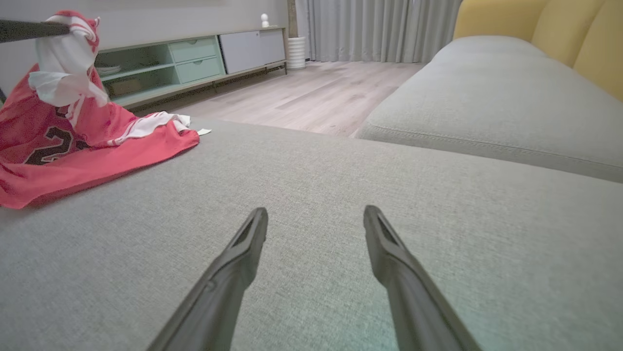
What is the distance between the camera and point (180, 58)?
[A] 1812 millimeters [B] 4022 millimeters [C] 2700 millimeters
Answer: [A]
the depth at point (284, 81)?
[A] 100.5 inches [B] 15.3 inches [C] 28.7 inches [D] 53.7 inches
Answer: [A]
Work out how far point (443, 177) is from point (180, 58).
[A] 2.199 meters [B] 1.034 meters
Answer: [A]
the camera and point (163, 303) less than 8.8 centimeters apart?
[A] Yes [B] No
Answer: [B]
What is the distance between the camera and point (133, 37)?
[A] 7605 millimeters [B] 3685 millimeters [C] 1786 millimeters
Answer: [C]
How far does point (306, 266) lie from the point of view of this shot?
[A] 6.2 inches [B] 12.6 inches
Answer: [A]
